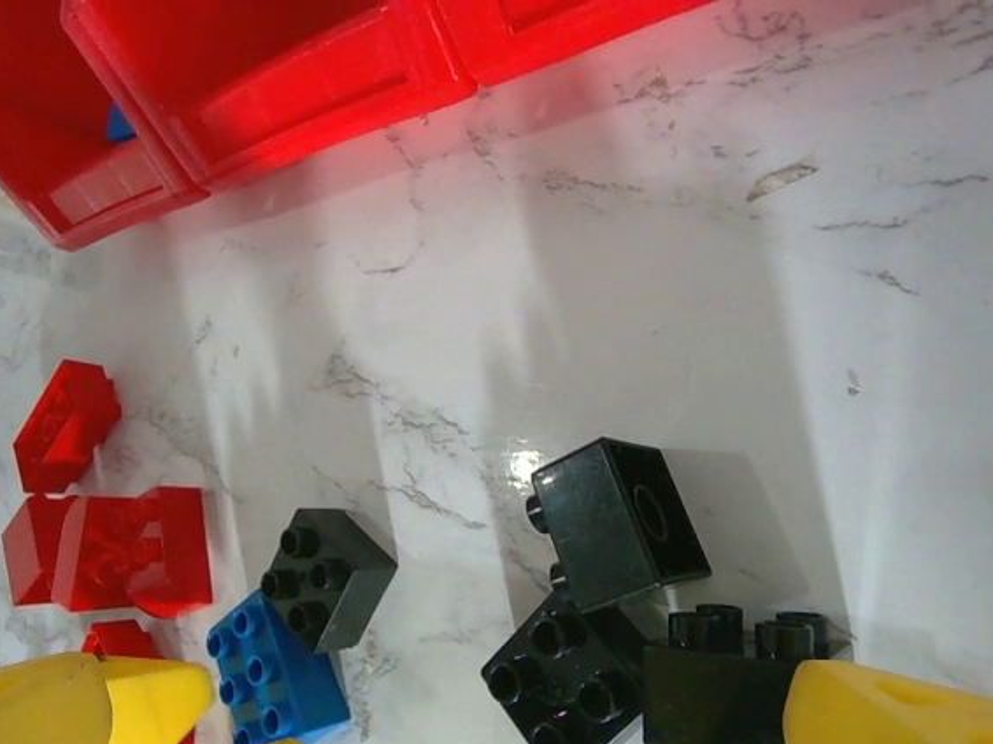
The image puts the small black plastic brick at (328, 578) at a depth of 19.7 cm.
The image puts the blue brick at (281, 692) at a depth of 21.0 cm.
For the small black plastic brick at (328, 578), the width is 3.6 cm.
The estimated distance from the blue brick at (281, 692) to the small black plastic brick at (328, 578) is 4.3 cm.
